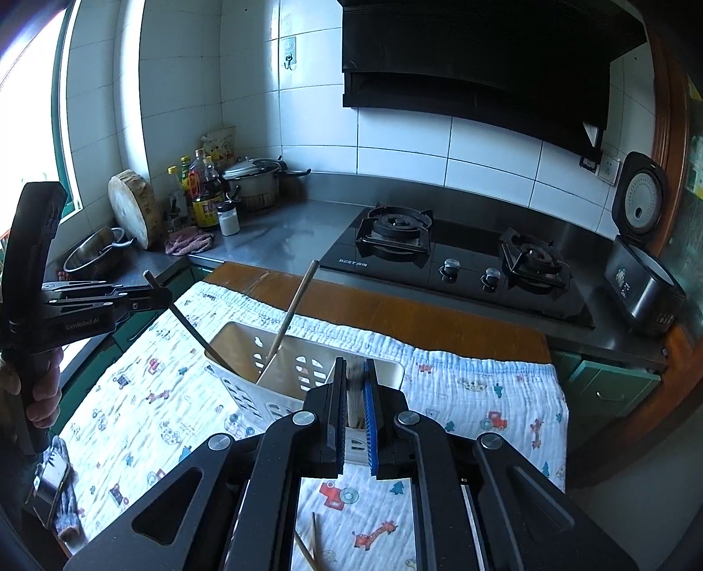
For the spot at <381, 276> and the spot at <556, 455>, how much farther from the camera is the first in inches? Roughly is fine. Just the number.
15

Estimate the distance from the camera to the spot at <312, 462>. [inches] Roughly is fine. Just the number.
3

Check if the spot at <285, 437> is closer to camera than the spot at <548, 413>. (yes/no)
Yes

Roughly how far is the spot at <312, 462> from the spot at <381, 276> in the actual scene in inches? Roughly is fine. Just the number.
23

